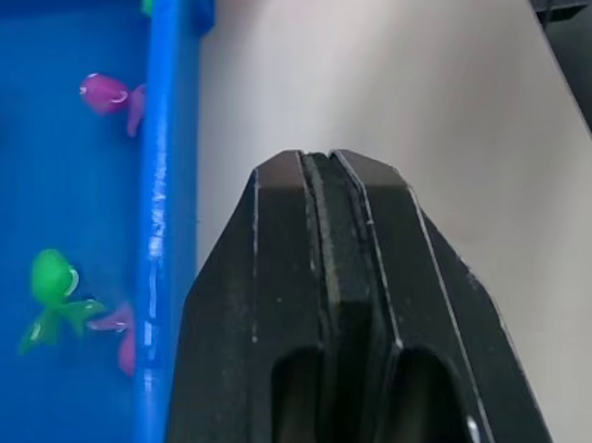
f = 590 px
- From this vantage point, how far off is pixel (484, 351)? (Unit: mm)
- About 61 millimetres.
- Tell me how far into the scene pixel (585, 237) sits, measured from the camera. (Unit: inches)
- 9.6 inches or so.
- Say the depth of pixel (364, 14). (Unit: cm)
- Looks like 29.9 centimetres.
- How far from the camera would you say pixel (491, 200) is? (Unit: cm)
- About 25.5 centimetres from the camera.
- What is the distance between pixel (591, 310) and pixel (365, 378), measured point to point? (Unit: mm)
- My estimate is 202 millimetres.
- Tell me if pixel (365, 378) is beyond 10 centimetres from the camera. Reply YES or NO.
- NO.
